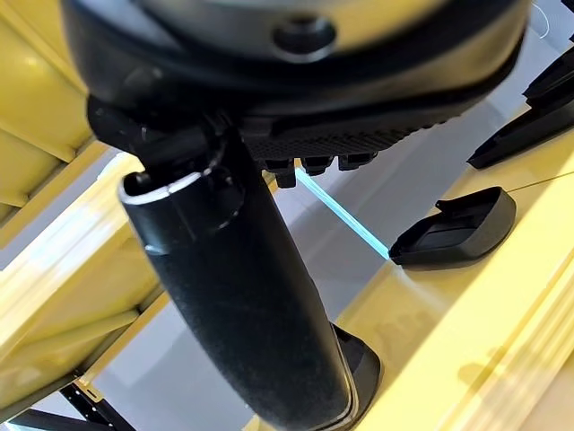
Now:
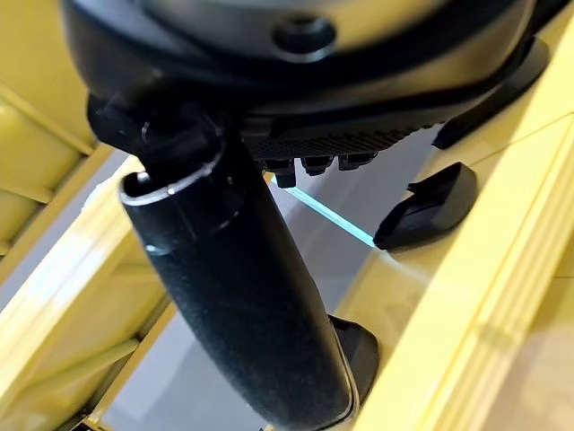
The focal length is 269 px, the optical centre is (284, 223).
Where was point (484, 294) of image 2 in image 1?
[508, 337]
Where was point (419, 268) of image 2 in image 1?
[437, 292]
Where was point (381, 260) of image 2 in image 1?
[394, 276]
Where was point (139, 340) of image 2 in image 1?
[139, 313]
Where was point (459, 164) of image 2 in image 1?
[499, 189]
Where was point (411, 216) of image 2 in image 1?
[434, 235]
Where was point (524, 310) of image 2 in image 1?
[549, 361]
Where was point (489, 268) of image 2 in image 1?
[517, 308]
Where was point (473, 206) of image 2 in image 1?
[508, 236]
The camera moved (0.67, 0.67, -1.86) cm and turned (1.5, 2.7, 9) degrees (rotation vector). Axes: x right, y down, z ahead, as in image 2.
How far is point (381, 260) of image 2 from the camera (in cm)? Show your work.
Match in image 1: (394, 276)
Lens distortion: small
Corrected for the turn = (394, 276) rotated by (-1.5, -2.7, -9) degrees = (387, 266)
Parallax in x = 387 - 381 = 6 px, too small to triangulate
Estimated depth ≈ 58.2 cm
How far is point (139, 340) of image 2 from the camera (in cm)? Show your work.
Match in image 1: (139, 313)
Lens distortion: small
Corrected for the turn = (139, 313) rotated by (-1.5, -2.7, -9) degrees = (138, 347)
Parallax in y = 347 - 340 = 7 px, too small to triangulate
Estimated depth ≈ 60.5 cm
